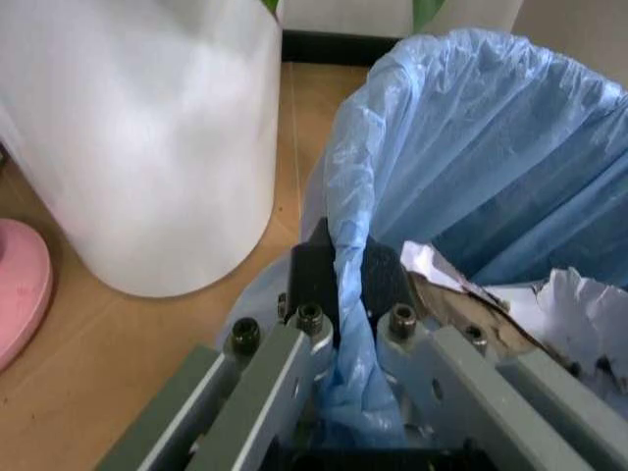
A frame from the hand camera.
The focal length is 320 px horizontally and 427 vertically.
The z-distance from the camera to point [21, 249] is 46.6 cm.
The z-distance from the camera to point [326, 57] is 82.5 cm.
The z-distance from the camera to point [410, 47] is 14.6 cm.
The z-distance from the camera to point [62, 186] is 35.6 cm.
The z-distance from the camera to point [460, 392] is 7.0 cm.
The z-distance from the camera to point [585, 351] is 19.5 cm.
